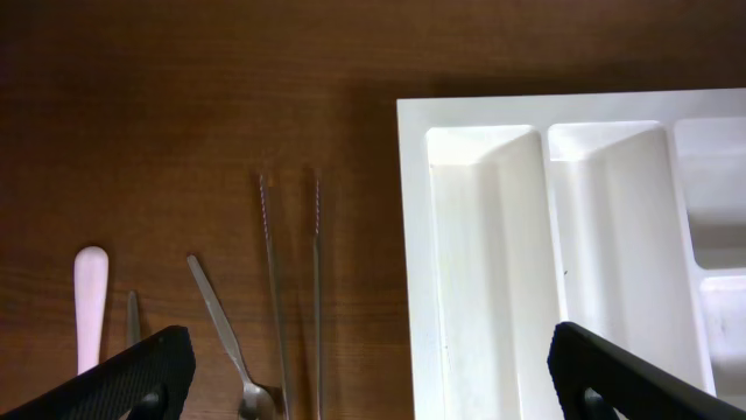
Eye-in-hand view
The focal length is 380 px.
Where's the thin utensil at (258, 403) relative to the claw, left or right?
Left.
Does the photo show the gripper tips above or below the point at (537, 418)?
Above.
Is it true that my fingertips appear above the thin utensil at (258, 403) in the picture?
Yes.
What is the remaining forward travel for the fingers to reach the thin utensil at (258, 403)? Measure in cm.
10.3cm.
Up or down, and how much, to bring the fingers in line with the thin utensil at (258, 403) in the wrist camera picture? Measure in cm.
15.9cm down.
